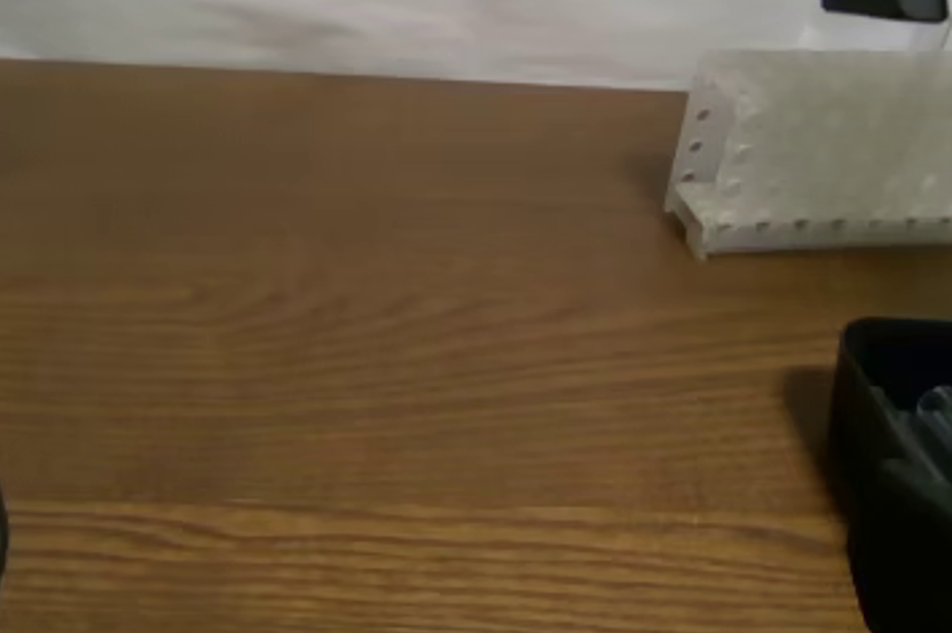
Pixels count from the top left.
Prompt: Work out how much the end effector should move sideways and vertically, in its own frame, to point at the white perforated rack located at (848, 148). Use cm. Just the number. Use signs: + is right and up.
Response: [20.7, -10.0]

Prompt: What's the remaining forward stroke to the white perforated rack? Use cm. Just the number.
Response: 33.9

